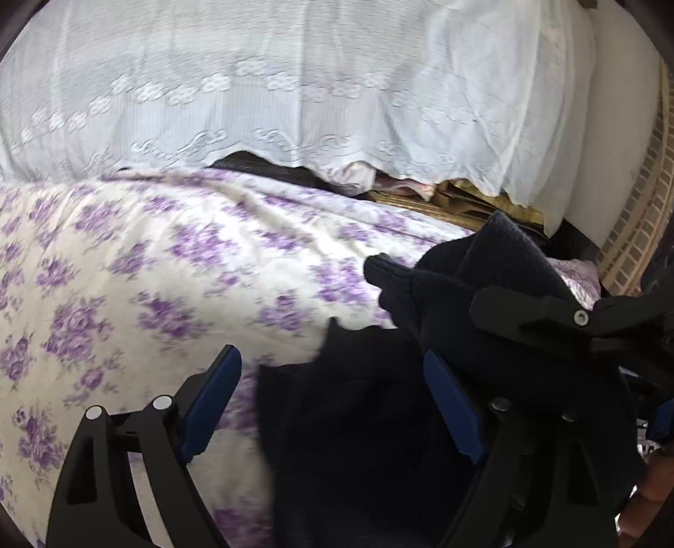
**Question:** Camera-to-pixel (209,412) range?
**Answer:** 79 mm

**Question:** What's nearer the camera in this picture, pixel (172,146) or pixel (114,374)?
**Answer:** pixel (114,374)

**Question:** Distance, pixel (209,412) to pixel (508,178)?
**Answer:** 686 mm

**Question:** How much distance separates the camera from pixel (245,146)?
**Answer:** 413 mm

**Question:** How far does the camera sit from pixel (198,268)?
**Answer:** 235 mm

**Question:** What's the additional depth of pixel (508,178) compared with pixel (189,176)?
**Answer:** 169 mm

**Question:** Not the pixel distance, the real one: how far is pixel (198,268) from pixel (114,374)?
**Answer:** 134 mm

